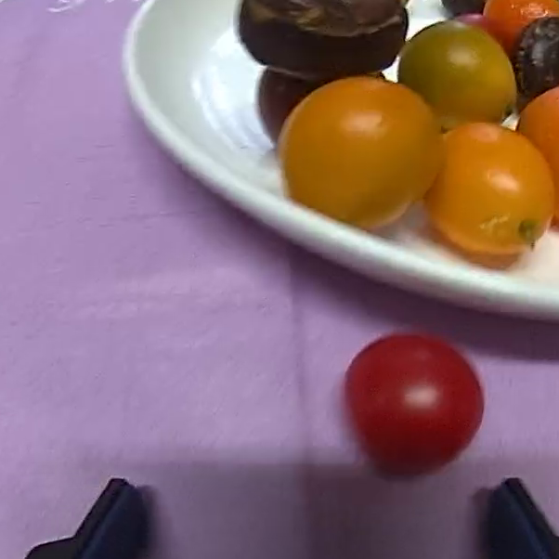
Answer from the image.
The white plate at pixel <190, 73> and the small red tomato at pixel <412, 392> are 143 mm apart.
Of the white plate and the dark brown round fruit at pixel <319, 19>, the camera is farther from the white plate.
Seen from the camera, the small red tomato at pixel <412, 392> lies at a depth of 111 mm.
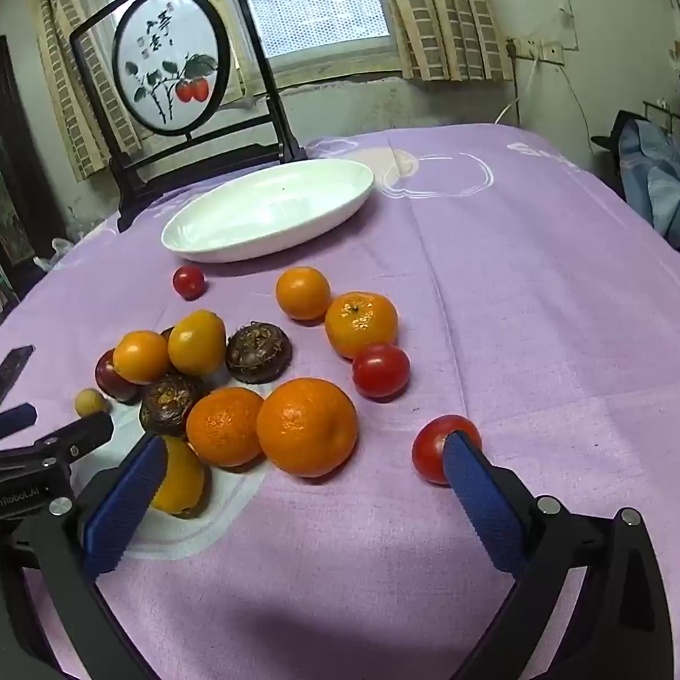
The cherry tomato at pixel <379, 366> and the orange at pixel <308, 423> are 50 mm apart.
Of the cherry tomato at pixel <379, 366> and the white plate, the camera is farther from the white plate.
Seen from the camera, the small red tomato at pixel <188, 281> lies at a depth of 292 mm.
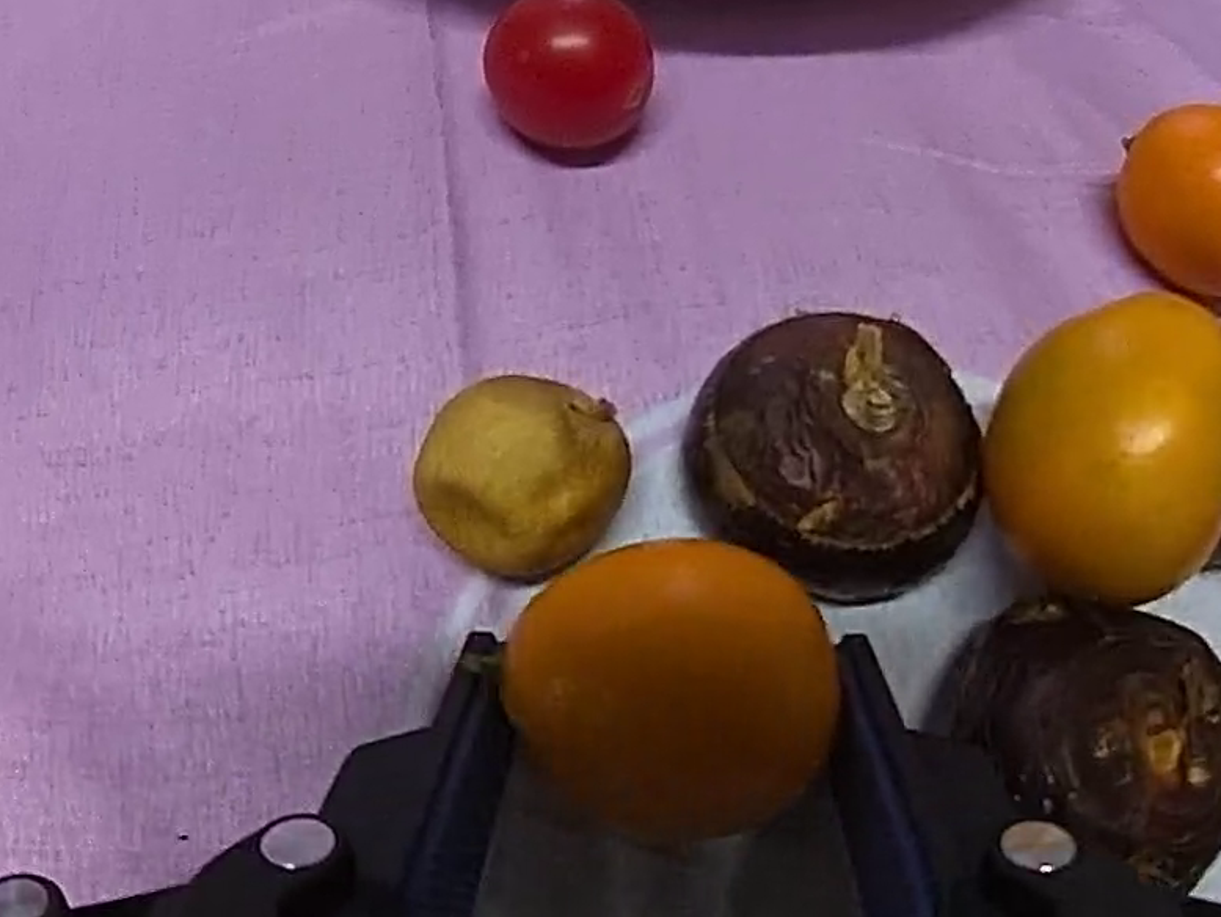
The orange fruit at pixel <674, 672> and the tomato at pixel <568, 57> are 106 mm apart.
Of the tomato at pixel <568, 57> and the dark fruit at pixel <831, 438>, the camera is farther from the tomato.
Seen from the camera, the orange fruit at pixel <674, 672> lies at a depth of 98 mm.
